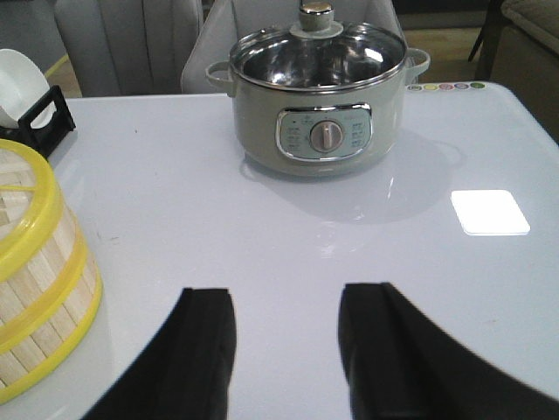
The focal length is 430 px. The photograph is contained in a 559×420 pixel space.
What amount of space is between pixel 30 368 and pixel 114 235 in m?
0.19

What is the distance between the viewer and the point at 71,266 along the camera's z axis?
0.40 m

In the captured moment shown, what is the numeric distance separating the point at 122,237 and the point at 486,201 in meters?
0.46

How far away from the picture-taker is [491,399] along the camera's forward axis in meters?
0.07

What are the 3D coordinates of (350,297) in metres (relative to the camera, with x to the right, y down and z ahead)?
(0.018, 0.024, 0.106)

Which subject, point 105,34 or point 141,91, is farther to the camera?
point 141,91

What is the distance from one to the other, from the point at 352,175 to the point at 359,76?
142mm

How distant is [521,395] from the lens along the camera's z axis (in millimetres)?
67

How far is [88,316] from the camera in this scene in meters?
0.43

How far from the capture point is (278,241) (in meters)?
0.51

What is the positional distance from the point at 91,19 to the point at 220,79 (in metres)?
1.06

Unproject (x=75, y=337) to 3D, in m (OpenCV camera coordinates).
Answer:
(-0.191, 0.130, 0.412)

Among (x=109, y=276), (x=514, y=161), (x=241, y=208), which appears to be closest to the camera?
(x=109, y=276)

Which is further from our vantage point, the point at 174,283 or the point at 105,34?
the point at 105,34

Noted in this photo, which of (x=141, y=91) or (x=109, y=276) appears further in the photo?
(x=141, y=91)

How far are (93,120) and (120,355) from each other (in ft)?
1.67

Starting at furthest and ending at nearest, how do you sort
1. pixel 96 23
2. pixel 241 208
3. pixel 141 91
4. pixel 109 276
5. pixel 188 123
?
pixel 141 91, pixel 96 23, pixel 188 123, pixel 241 208, pixel 109 276

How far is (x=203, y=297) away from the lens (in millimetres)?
105

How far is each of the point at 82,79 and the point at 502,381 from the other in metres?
1.62

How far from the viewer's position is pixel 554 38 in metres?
1.27

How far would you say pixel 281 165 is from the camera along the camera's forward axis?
1.893 feet

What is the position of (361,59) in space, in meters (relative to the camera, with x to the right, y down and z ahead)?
(0.109, -0.182, 0.558)

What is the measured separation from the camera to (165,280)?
0.48 metres
